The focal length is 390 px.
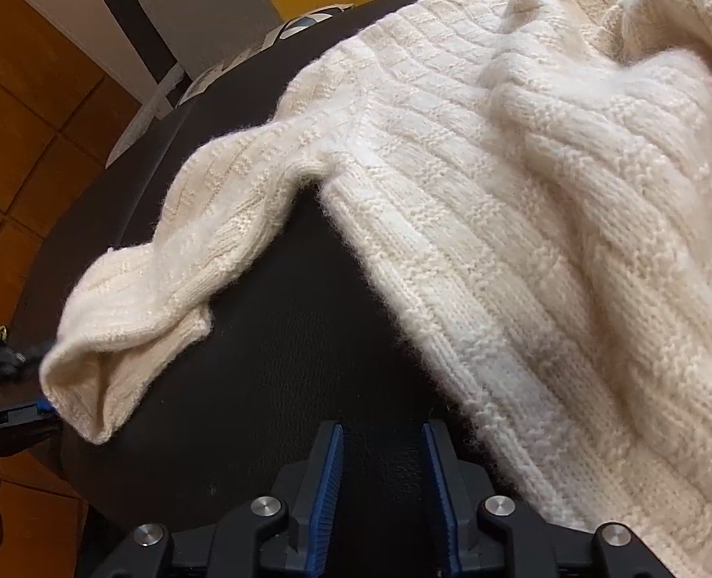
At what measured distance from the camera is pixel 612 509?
0.07m

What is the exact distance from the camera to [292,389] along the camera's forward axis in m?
0.15

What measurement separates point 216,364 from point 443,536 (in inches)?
5.57

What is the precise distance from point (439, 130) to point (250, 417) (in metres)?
0.15

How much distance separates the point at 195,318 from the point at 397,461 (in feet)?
0.45

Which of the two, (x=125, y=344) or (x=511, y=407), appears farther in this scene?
(x=125, y=344)

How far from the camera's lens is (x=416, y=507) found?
104 millimetres

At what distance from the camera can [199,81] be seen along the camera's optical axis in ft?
2.71

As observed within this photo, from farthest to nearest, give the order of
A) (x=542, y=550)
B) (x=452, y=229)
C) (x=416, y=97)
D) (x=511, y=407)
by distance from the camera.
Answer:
1. (x=416, y=97)
2. (x=452, y=229)
3. (x=511, y=407)
4. (x=542, y=550)

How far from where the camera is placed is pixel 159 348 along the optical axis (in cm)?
20.4

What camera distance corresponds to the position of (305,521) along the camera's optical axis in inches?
2.71

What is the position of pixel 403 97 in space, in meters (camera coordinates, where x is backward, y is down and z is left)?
(-0.197, -0.106, -0.024)

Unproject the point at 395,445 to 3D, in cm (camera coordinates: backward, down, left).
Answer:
(-11.7, 5.0, -1.2)

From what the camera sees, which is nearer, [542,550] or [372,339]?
[542,550]

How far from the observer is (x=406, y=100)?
0.635 ft

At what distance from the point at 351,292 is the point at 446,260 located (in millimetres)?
46

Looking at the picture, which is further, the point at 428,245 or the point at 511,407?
the point at 428,245

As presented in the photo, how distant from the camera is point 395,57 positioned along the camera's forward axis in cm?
23.0

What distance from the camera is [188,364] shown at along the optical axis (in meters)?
0.19

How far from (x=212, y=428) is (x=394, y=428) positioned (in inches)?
3.51

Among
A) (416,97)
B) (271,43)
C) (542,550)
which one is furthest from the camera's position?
(271,43)

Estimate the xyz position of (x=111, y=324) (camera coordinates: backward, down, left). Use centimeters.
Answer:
(-20.5, 1.8, 15.0)

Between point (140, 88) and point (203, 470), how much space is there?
68.33 inches
